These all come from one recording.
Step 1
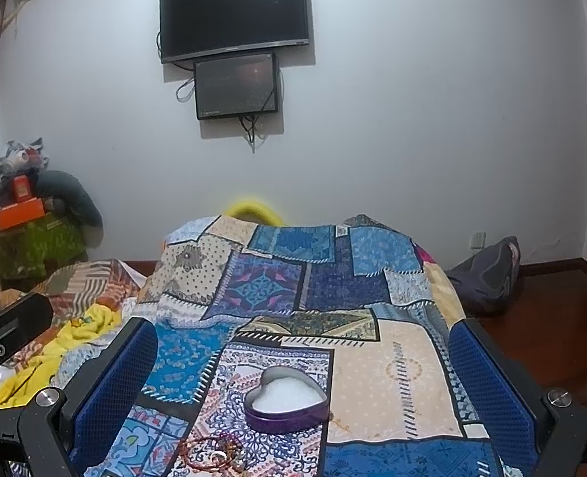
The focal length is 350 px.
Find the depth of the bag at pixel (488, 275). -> 4.8 feet.
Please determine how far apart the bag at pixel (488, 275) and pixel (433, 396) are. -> 4.2 feet.
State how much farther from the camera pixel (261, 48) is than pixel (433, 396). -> 3.4 feet.
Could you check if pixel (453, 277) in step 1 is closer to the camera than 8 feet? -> Yes.
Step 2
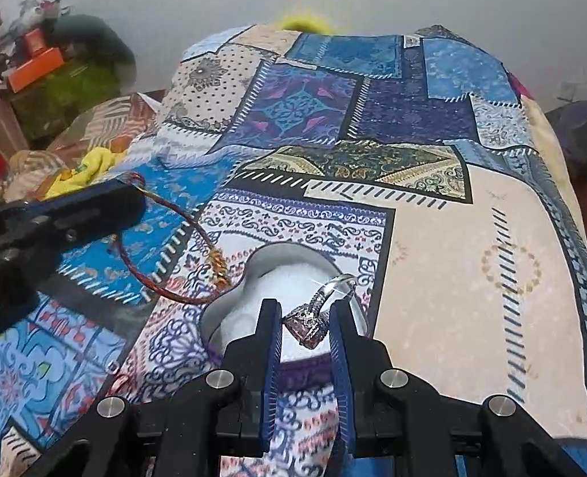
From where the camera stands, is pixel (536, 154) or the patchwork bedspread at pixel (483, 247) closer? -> The patchwork bedspread at pixel (483, 247).
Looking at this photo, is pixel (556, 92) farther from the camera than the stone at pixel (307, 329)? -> Yes.
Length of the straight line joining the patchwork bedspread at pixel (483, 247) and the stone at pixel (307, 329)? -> 0.7 feet.
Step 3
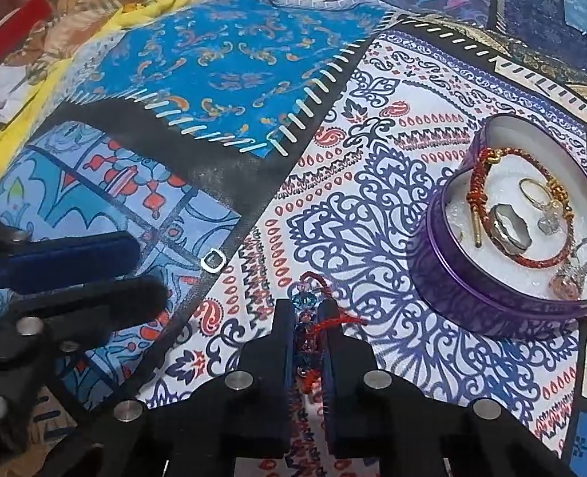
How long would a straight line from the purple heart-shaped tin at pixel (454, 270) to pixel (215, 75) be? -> 0.6 feet.
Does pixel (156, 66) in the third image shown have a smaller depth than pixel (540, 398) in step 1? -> No.
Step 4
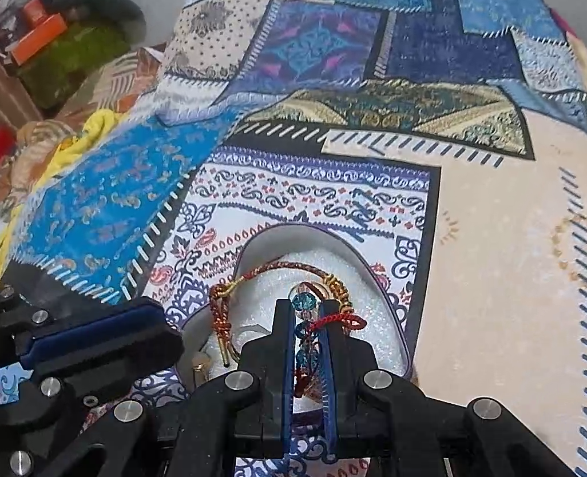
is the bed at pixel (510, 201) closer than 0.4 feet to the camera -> No.
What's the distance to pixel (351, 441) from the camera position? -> 0.2 feet.
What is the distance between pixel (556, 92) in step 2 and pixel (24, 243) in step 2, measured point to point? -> 5.8 feet.
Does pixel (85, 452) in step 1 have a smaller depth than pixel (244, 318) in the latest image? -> Yes.
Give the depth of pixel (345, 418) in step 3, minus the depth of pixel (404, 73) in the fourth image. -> -1.0 feet.
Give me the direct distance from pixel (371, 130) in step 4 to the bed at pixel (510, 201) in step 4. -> 0.4 feet.
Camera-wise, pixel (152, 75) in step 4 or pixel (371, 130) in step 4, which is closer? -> Pixel (371, 130) in step 4.
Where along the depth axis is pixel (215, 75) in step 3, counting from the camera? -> 0.7 feet.
